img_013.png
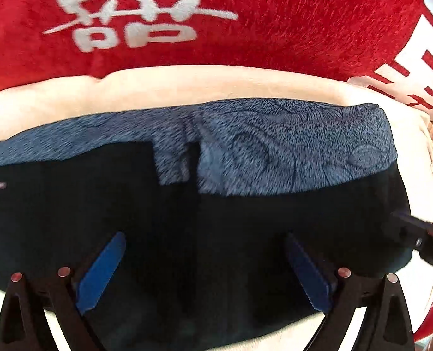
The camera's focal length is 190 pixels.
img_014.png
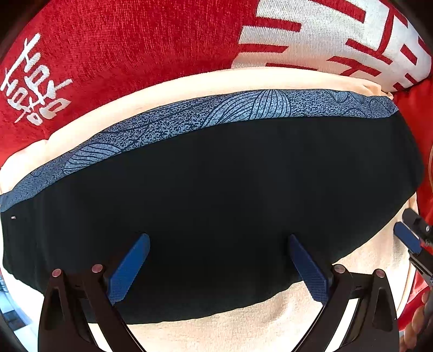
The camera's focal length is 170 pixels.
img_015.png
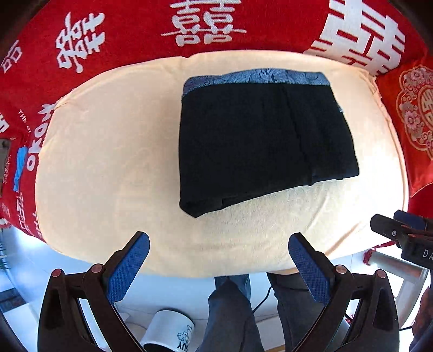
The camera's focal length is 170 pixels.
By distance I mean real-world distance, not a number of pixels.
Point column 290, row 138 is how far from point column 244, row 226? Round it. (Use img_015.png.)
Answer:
6 inches.
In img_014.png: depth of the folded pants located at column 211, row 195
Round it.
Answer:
6 inches.
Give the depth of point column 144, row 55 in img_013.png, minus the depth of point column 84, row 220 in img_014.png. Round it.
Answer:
1 inch.
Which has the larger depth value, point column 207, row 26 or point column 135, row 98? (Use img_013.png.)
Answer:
Point column 135, row 98.
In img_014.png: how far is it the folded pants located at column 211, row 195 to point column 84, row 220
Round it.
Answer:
6 inches.
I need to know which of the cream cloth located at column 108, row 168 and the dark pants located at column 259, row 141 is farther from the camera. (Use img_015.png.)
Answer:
The cream cloth.
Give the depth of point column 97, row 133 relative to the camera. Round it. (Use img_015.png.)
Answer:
12 inches.
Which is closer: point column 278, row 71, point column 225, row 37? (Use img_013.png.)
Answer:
Point column 225, row 37.
